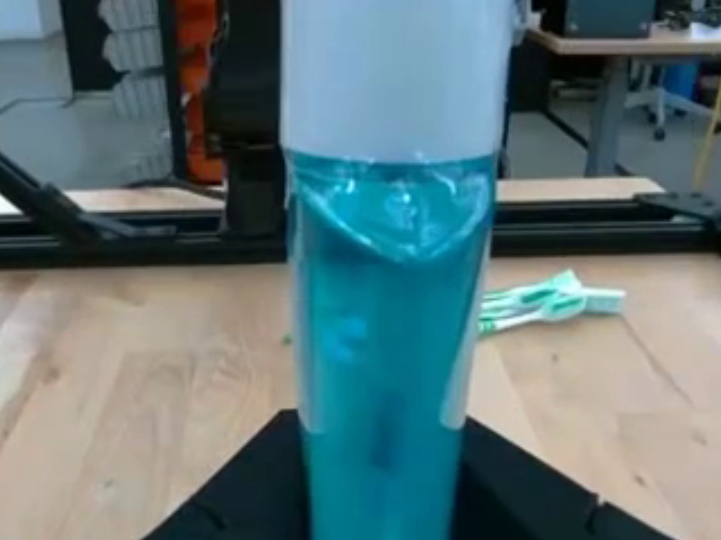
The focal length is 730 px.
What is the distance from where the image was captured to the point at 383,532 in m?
0.081

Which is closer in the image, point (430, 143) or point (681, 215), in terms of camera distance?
point (430, 143)

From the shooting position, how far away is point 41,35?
17.256 feet

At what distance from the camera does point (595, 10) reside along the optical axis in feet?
6.898

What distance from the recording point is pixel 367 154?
7.0cm

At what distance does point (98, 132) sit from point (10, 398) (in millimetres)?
3498

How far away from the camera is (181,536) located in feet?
0.207

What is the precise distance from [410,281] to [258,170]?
49.9 cm

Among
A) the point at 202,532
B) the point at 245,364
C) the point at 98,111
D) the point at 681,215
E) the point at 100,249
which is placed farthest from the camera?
the point at 98,111

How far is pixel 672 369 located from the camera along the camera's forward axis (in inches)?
17.63

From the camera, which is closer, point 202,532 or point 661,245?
point 202,532

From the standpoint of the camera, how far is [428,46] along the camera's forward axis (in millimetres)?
68

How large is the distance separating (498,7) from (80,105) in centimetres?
452.8

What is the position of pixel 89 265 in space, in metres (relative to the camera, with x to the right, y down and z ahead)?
(-0.218, -0.004, 0.565)

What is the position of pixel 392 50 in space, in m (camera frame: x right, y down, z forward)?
(0.003, -0.020, 0.068)

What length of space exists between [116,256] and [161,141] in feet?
7.231

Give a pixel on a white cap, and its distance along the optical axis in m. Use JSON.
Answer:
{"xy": [398, 46], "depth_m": 0.068}

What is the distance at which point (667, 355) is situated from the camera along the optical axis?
46.1 centimetres
